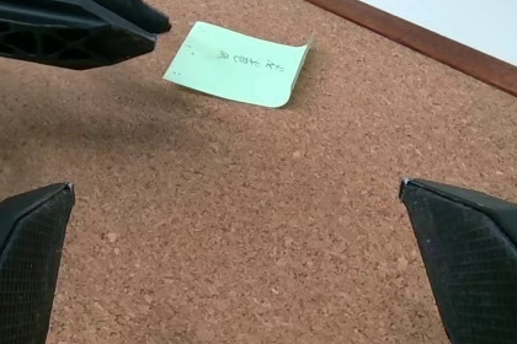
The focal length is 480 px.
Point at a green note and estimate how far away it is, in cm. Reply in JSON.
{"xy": [222, 62], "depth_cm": 25.9}
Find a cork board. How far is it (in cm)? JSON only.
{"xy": [246, 306], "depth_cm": 16.5}
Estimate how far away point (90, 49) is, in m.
0.175
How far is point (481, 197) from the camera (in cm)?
8.2
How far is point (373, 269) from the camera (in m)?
0.169
